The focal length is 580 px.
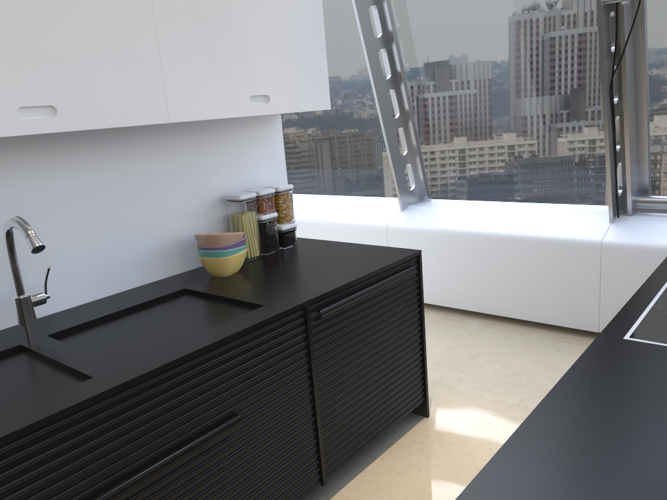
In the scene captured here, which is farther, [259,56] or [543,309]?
[543,309]

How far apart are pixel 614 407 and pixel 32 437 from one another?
133cm

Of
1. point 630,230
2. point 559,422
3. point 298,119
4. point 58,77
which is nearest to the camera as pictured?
point 559,422

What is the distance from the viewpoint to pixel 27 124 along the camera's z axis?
175 cm

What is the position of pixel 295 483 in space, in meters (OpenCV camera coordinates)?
(-0.14, 0.87, 2.15)

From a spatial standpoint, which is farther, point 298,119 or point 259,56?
point 298,119

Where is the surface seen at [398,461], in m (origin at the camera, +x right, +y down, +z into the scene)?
(0.28, 0.93, 2.53)

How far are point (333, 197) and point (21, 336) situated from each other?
3.61 metres

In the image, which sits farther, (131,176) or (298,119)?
(298,119)

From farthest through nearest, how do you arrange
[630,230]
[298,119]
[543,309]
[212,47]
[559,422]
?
[298,119]
[543,309]
[630,230]
[212,47]
[559,422]

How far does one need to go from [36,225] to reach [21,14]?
2.48 ft

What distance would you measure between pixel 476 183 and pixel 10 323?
328cm

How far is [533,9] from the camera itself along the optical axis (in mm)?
3495

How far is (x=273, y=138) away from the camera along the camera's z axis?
3009 millimetres

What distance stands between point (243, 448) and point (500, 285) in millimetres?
2476

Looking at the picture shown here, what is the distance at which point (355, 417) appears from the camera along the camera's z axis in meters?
2.40

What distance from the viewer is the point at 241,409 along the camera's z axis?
1.91 m

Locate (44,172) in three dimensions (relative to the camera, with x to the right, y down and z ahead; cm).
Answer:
(-107, -29, 213)

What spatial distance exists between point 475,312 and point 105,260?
8.97 ft

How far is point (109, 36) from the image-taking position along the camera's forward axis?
6.31ft

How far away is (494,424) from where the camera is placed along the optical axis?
2.75 meters

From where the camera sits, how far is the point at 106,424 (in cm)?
153

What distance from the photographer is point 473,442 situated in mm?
2625
